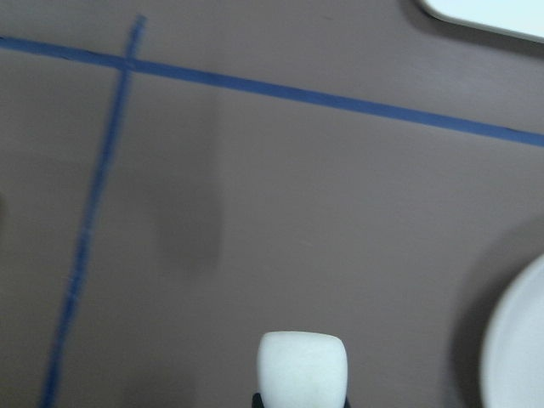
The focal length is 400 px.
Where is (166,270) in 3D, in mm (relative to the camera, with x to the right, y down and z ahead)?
(-79, 48, 296)

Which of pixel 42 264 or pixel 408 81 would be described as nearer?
pixel 42 264

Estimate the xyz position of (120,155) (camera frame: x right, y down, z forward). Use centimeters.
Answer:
(-11.5, -3.9, 30.0)

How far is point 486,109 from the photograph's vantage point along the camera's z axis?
0.313m

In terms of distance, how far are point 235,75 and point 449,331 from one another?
257 mm

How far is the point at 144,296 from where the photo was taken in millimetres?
294

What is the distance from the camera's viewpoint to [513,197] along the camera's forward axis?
311 millimetres

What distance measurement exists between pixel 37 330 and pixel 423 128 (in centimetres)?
32.8

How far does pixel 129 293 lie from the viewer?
294 millimetres

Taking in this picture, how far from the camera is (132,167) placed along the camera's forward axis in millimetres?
299

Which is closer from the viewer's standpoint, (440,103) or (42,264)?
(42,264)

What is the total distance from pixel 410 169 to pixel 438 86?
7.0cm

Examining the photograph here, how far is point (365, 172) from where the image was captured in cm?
30.6

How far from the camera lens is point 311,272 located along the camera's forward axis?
0.985 feet

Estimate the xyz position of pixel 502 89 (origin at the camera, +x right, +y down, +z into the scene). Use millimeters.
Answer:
(184, -93, 315)

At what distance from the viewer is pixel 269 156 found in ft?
0.996

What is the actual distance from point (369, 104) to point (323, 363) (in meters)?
0.223

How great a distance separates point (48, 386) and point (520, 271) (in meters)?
0.366

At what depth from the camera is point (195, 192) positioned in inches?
11.81

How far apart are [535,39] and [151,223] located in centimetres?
33.5
